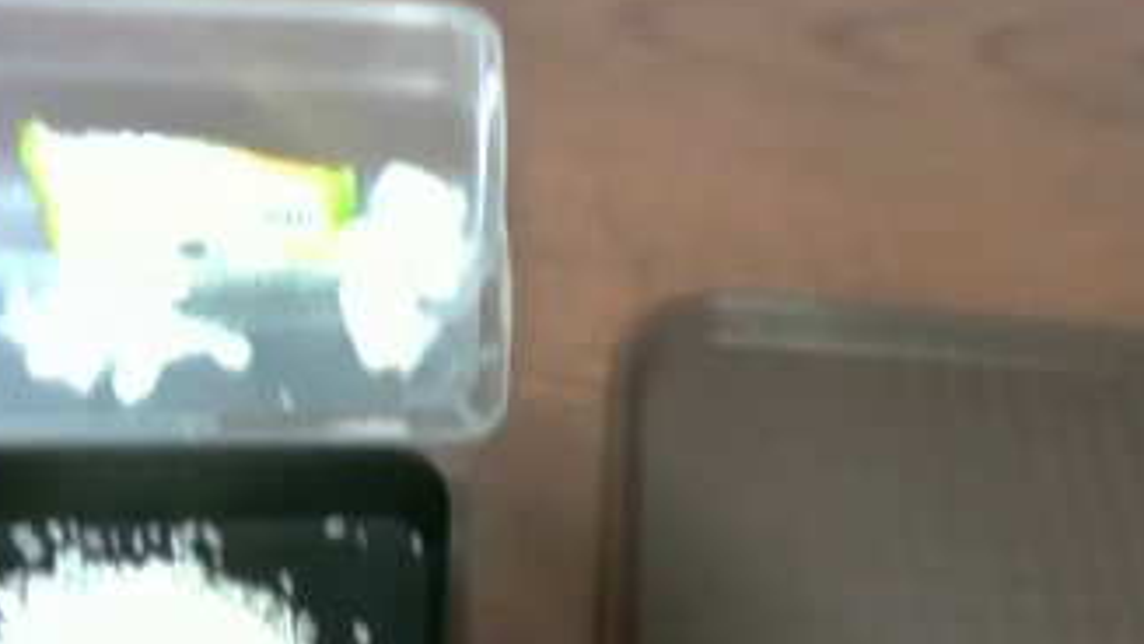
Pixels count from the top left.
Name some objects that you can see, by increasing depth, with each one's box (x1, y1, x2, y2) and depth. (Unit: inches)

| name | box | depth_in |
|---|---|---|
| crumpled white plastic | [339, 161, 472, 374] | 15.3 |
| yellow green packet | [17, 119, 360, 270] | 17.3 |

